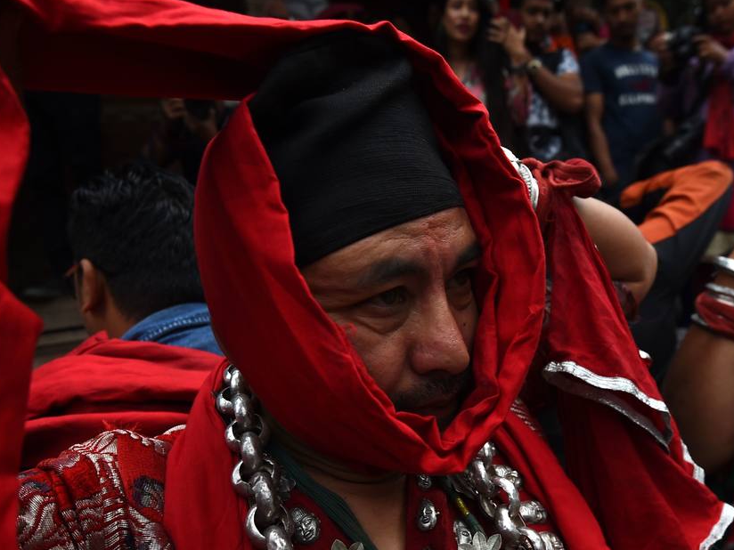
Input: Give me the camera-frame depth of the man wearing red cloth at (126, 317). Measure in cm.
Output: 112.4 cm.
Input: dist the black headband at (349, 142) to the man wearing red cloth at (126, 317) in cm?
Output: 60.8 cm.
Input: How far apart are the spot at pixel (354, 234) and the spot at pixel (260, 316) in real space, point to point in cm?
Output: 9.0 cm.
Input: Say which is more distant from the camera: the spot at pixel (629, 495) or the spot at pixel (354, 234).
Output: The spot at pixel (629, 495).
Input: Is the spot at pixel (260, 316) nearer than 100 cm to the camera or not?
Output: Yes.
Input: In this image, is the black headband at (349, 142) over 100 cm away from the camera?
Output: No.
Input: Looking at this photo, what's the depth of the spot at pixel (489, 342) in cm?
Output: 69.9 cm.
